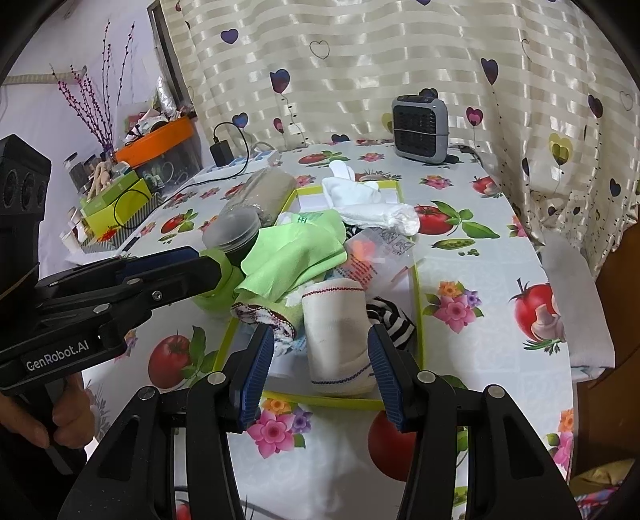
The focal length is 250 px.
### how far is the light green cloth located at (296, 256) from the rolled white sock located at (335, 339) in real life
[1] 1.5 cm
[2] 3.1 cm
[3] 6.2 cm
[3]

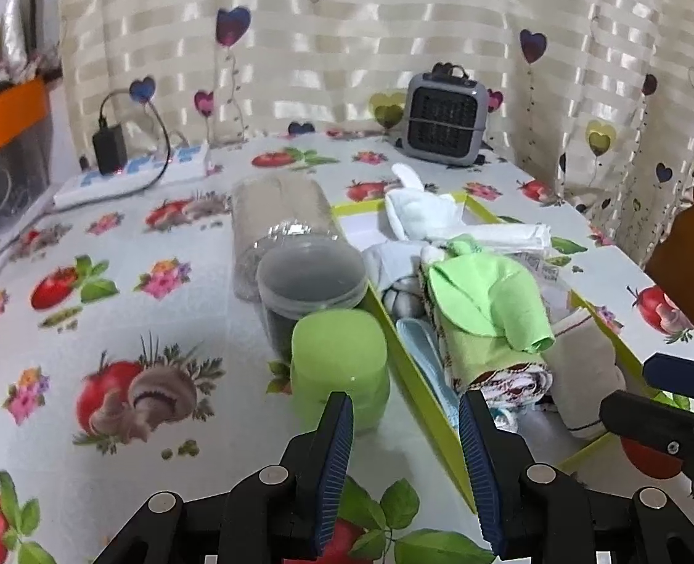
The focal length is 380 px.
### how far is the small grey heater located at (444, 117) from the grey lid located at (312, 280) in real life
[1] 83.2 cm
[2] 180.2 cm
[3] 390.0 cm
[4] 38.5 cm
[4]

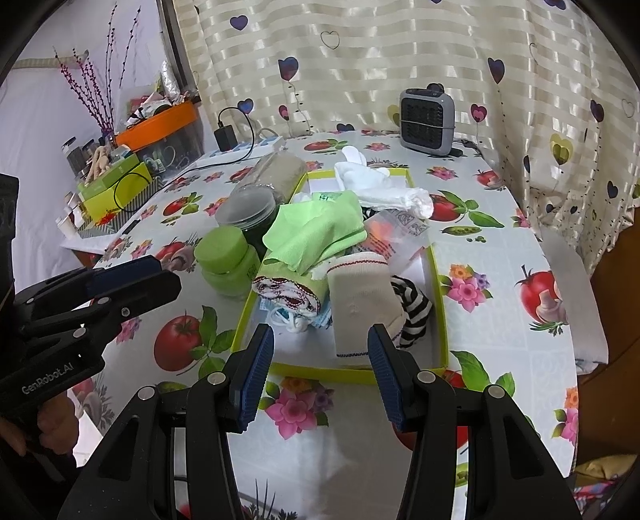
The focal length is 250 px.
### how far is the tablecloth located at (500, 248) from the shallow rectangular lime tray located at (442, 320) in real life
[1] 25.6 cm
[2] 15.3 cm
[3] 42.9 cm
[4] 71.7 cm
[2]

